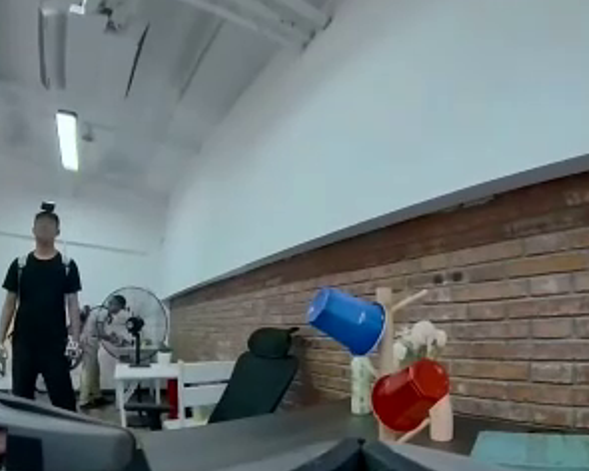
Prompt: Could you work out the distance between point x=456, y=442 and point x=372, y=318 in cm? Digits only.
Response: 50.8

Prompt: Give a pixel on a red cup, and its distance along the optical axis in cm.
Response: x=412, y=394, 26.3 cm

Prompt: distance camera point x=120, y=84
Measure in cm. Digits only.
Response: 283.0

Prompt: Give the pixel coordinates of the blue cup.
Response: x=344, y=318

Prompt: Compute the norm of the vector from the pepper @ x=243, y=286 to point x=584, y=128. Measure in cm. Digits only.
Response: Not in the image

